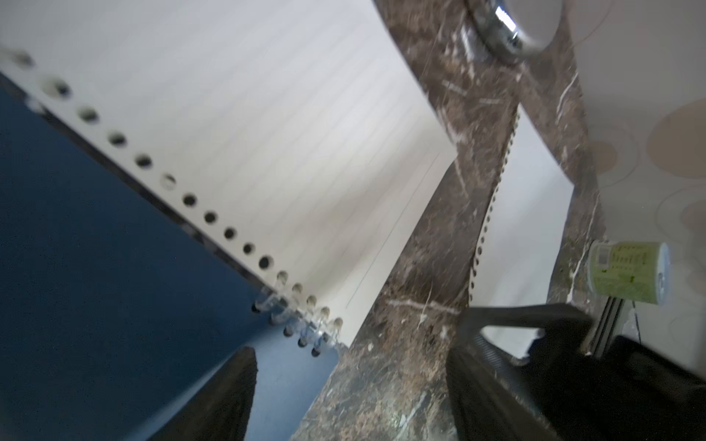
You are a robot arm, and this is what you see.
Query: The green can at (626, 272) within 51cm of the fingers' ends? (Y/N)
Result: Y
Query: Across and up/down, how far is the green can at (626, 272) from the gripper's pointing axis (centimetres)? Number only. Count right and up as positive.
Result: [34.8, -10.8]
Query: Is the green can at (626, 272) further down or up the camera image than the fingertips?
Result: up
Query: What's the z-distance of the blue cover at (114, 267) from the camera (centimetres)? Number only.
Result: 8.9
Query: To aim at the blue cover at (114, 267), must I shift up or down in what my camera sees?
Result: up
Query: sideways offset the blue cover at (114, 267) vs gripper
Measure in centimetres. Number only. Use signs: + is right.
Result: -8.5
